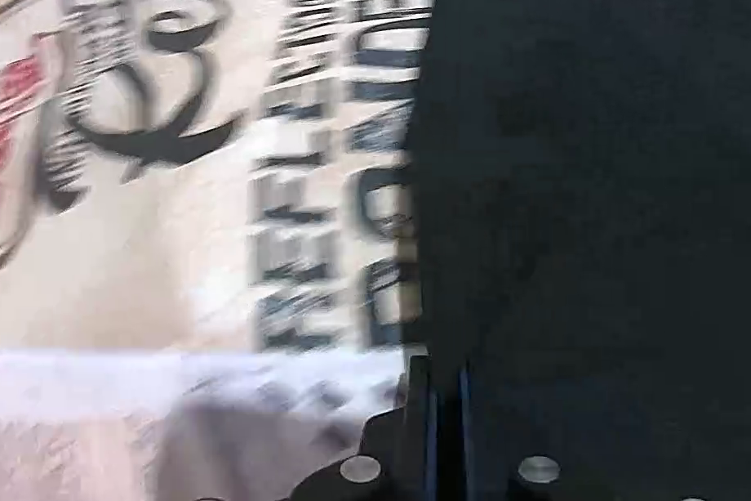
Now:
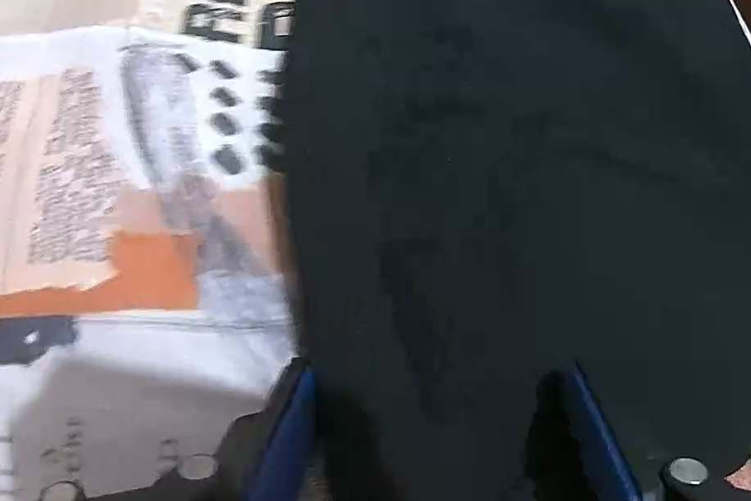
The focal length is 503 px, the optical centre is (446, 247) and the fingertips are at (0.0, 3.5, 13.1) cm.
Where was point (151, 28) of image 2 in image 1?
[217, 351]
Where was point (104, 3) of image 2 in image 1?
[145, 303]
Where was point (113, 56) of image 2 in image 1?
[180, 402]
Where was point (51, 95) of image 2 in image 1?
[119, 451]
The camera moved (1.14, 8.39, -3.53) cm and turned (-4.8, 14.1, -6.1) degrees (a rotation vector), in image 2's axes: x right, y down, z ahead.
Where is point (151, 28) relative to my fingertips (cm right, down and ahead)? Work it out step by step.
In image 1: (217, 351)
Lens distortion: too large to triangulate
Depth ≈ 13.7 cm
Right of the camera ≈ -10.0 cm
Down from the camera ≈ -7.4 cm
From the fingertips = (right, down, depth) − fingertips = (-10.0, -7.4, 13.7) − (0.0, 3.5, 13.1) = (-10.0, -10.9, 0.6) cm
If I closed now, would that point be between the fingertips? no
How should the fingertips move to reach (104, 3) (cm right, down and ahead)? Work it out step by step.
In image 1: (145, 303)
Lens distortion: too large to triangulate
Depth ≈ 13.3 cm
Right of the camera ≈ -12.3 cm
Down from the camera ≈ -8.7 cm
From the fingertips = (right, down, depth) − fingertips = (-12.3, -8.7, 13.3) − (0.0, 3.5, 13.1) = (-12.3, -12.2, 0.2) cm
If I closed now, would that point be between the fingertips? no
